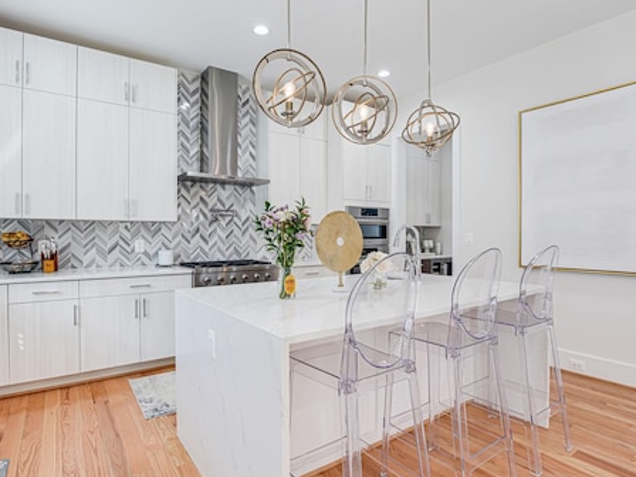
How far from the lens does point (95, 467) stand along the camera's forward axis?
2.00 metres

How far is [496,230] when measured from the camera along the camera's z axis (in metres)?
3.92

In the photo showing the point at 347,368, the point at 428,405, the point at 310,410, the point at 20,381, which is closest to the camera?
the point at 347,368

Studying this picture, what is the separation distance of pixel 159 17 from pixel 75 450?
3040mm

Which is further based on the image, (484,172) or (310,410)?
(484,172)

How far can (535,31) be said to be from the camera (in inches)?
131

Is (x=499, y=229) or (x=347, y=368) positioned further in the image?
(x=499, y=229)

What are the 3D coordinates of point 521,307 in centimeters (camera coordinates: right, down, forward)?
(109, 37, 210)

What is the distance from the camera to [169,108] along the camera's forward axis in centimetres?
371

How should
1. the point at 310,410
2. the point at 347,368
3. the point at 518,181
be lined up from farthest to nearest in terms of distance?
the point at 518,181
the point at 310,410
the point at 347,368

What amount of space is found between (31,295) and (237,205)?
217cm

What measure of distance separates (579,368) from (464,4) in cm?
307

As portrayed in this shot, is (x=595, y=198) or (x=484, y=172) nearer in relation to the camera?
(x=595, y=198)

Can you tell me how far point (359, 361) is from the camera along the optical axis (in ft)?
5.79

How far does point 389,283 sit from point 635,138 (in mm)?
2252

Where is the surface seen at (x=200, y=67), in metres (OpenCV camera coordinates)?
(-1.20, -1.75, 4.01)

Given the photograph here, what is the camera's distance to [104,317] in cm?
317

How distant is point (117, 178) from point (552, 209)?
3857 mm

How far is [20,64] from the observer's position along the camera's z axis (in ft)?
9.93

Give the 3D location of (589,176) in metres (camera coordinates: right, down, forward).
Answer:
(2.22, -0.50, 3.23)

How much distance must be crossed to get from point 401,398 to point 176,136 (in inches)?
120

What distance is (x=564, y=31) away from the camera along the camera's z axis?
3321 millimetres

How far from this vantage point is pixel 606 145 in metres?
3.13
